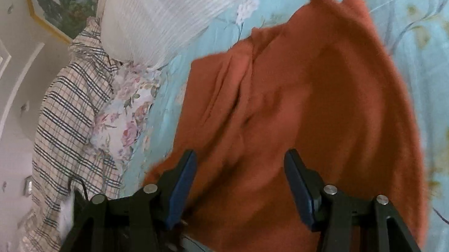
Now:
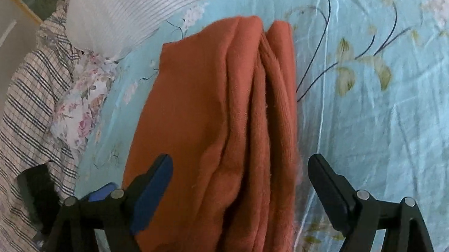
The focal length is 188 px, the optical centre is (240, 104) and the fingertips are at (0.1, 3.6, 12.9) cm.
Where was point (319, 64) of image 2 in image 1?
[397, 26]
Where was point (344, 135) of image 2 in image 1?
[434, 81]
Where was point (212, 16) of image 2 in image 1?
[270, 6]
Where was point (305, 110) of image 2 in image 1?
[398, 65]
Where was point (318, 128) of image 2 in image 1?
[414, 79]
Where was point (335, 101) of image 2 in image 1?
[420, 54]
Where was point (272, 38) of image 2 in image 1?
[351, 5]
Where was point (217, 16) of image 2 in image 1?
[275, 5]
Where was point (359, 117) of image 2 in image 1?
[440, 64]
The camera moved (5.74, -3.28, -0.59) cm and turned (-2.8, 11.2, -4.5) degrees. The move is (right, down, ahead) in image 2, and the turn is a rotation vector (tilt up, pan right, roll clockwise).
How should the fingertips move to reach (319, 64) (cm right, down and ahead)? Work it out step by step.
In image 1: (397, 26)
Lens distortion: too large to triangulate
Depth ≈ 14.4 cm
Right of the camera ≈ 6.6 cm
Down from the camera ≈ -3.3 cm
From the fingertips = (right, down, depth) − fingertips = (6.6, -3.3, 14.4) − (0.1, 3.6, 12.9) = (6.5, -6.9, 1.5) cm
Between the fingers? no
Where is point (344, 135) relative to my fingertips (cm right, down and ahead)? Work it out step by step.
In image 1: (434, 81)
Lens distortion: too large to triangulate
Depth ≈ 11.3 cm
Right of the camera ≈ 7.1 cm
Down from the camera ≈ 2.1 cm
From the fingertips = (right, down, depth) − fingertips = (7.1, 2.1, 11.3) − (0.1, 3.6, 12.9) = (7.0, -1.5, -1.6) cm
Between the fingers? no
